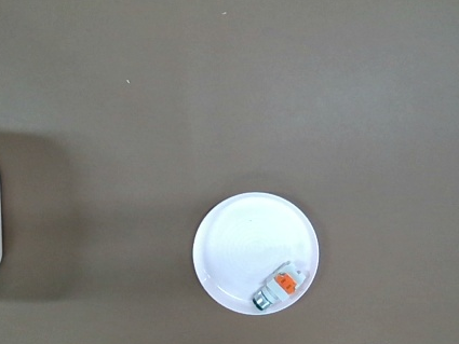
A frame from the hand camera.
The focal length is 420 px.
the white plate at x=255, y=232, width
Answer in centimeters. 18.3 centimeters
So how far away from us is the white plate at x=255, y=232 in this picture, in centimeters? 62.1 centimeters
